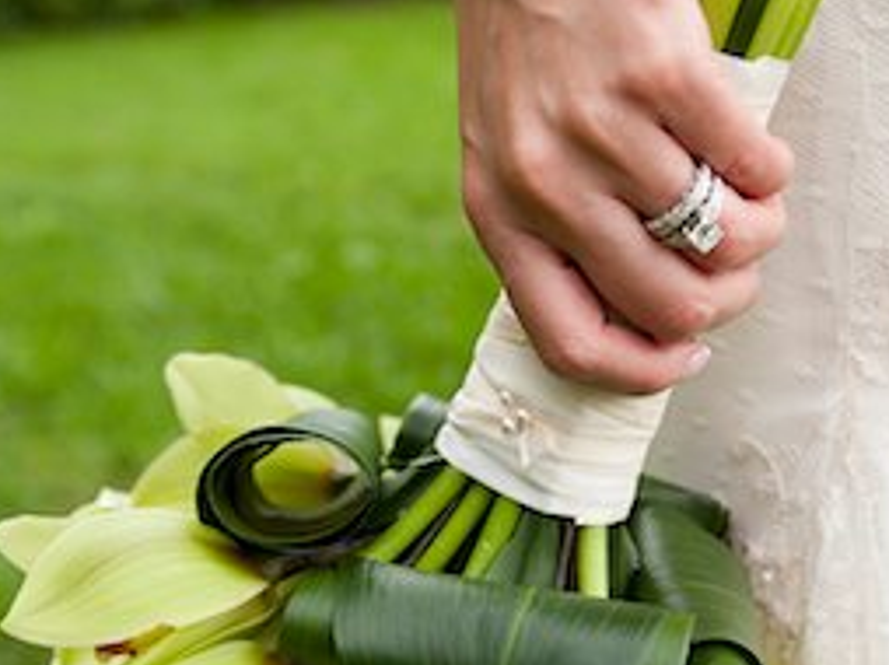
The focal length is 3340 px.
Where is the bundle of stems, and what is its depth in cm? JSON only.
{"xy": [558, 547], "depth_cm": 84.6}
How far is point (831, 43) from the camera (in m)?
0.872
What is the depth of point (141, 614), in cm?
82.5
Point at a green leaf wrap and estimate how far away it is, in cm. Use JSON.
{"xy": [512, 663], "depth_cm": 79.4}
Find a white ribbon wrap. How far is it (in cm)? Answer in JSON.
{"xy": [558, 411], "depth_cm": 83.6}
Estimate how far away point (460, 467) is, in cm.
85.7
